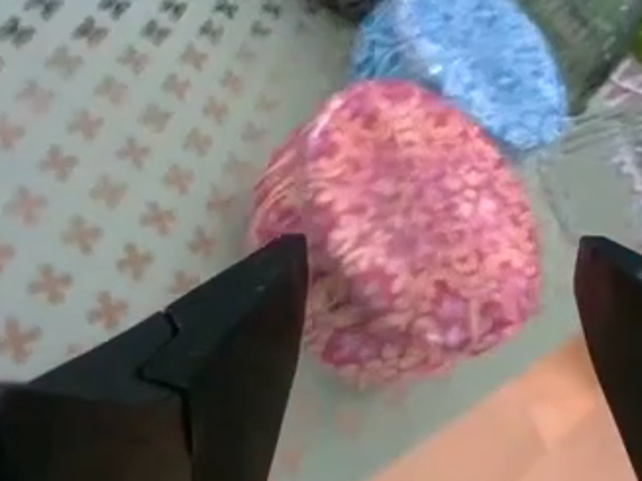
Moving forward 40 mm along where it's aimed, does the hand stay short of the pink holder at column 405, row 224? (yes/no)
no
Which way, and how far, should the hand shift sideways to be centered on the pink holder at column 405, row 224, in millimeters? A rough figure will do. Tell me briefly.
For the pink holder at column 405, row 224: 5 mm left.
